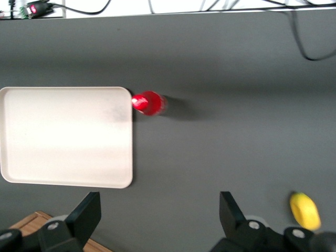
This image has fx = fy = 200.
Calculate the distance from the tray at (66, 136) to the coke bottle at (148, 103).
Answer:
Straight line: 32.4 cm.
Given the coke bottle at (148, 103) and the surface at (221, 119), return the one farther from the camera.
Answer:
The more distant is the surface at (221, 119).
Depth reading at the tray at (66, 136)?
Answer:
The tray at (66, 136) sits about 54.8 cm away.
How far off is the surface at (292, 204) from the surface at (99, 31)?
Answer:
They're about 65.3 cm apart.
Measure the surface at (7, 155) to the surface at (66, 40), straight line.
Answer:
Roughly 36.2 cm in a straight line.
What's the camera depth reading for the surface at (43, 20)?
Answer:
52.5 cm, roughly.
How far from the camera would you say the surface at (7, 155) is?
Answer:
Its depth is about 56.7 cm.
